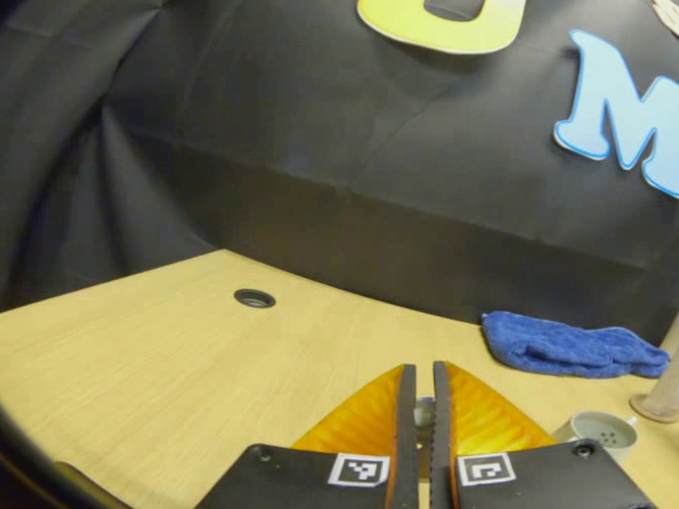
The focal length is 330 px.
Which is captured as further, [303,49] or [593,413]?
[303,49]

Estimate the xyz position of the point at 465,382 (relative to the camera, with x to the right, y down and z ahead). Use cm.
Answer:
(4.6, 5.9, 11.2)

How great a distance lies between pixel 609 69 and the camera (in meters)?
0.381

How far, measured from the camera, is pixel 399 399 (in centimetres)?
10.6

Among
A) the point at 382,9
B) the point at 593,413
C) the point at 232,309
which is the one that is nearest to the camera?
the point at 593,413

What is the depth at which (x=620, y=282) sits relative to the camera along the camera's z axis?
0.465 meters

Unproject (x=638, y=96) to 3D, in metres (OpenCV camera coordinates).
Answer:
(0.592, -0.371, 0.374)

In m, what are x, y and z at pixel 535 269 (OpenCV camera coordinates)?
(0.343, 0.036, 0.498)

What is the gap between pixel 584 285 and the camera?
485 mm

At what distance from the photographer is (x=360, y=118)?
1.621ft

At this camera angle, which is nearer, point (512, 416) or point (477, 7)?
point (512, 416)

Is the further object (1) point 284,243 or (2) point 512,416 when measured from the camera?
(1) point 284,243

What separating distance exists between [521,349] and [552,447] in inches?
15.49

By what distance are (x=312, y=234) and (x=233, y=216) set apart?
158 millimetres

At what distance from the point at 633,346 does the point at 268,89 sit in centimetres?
88.5

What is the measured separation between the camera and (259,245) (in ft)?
1.954

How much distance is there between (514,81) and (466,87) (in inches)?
3.69

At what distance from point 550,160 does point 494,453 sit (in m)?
0.559

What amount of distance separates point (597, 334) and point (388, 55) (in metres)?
0.718

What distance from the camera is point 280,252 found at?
1.936 feet

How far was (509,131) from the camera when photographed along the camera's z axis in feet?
1.492

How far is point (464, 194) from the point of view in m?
0.492

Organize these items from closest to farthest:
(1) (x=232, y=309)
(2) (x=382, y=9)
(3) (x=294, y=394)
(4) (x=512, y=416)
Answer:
(4) (x=512, y=416), (3) (x=294, y=394), (1) (x=232, y=309), (2) (x=382, y=9)
